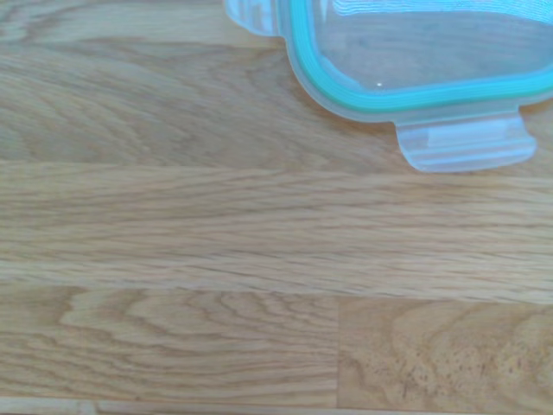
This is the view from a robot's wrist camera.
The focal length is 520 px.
<question>Estimate depth: the spot at pixel column 393, row 79. No need to be exact.</question>
<answer>0.22 m</answer>
<question>Along the viewing direction, how far away is the lid located at column 414, row 69? No need to be exact.</question>
<answer>0.22 m</answer>
<question>Let me check the distance from the spot at pixel column 181, row 37 to the lid located at column 414, row 69. No need to be exact.</question>
<answer>0.10 m</answer>
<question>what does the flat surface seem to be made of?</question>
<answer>light brown wood</answer>
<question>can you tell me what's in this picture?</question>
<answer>a clear plastic lid with a teal seal and side clips, partly in view on a wooden surface.</answer>
<question>Report the depth value at the spot at pixel column 534, row 369. No need to be exact.</question>
<answer>0.21 m</answer>
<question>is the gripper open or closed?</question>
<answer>i can't tell, since no gripper is visible in the photo.</answer>
